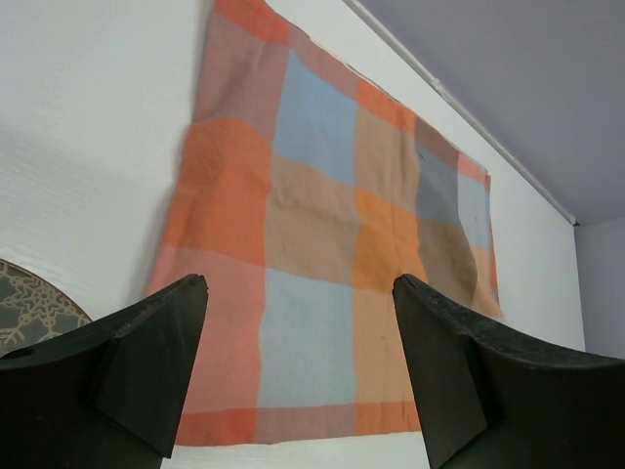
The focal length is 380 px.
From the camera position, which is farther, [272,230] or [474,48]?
[474,48]

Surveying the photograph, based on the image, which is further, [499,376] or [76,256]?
[76,256]

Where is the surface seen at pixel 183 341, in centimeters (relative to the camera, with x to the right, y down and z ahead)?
(-4.4, 3.4, 12.6)

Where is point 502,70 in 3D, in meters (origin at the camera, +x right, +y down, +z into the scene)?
(0.269, -0.243, 0.543)

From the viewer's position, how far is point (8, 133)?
0.709ft

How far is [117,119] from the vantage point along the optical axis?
256 mm

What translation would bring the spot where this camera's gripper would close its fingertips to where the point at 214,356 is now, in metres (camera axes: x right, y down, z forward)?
(-0.063, 0.063, 0.111)

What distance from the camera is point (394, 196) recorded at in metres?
0.43

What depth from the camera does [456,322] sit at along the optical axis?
93 mm

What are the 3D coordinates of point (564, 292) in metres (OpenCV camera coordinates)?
(0.468, 0.098, 0.709)

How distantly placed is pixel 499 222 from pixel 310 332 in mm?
416

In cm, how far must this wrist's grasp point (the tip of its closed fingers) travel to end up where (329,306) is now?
19.3

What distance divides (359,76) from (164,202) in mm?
287

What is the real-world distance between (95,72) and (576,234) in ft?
3.20

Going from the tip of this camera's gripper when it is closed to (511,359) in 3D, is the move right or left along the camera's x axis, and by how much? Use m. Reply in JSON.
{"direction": "right", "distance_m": 0.040}

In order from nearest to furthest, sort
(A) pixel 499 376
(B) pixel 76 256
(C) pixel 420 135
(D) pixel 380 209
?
1. (A) pixel 499 376
2. (B) pixel 76 256
3. (D) pixel 380 209
4. (C) pixel 420 135

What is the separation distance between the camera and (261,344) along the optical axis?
11.31 inches

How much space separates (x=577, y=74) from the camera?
52.8 cm

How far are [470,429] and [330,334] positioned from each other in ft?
0.83

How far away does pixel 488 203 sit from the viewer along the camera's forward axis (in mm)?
581

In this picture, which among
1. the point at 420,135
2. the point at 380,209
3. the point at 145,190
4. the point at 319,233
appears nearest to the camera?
the point at 145,190

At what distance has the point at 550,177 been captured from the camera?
0.73 metres

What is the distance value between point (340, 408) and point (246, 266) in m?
0.15

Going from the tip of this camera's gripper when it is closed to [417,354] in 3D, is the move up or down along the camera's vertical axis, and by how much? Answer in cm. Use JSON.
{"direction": "down", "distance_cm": 2.1}

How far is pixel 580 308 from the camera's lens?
2.462 feet

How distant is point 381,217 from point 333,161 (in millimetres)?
79

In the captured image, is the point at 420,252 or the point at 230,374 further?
the point at 420,252
